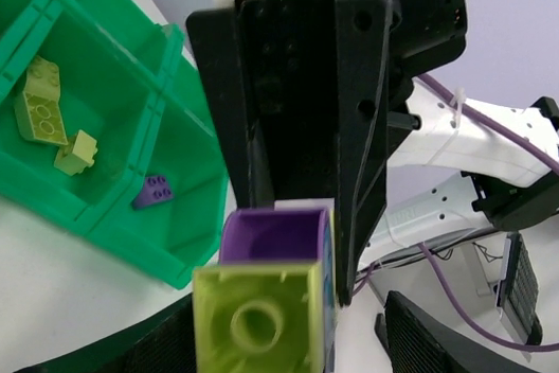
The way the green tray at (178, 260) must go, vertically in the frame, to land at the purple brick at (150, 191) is up.
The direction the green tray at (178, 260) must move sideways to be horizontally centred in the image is right.
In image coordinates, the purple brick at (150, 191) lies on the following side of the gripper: left.
